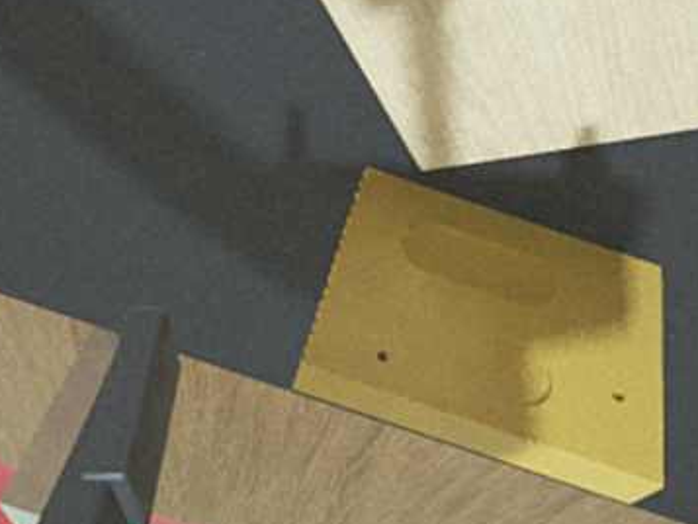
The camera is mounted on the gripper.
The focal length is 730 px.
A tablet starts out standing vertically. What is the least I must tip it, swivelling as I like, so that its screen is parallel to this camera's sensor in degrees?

33 degrees.

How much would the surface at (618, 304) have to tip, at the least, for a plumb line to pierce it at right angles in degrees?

90 degrees.

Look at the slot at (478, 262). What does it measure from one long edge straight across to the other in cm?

3.0 cm.

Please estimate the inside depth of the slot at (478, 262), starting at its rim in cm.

0.5 cm.

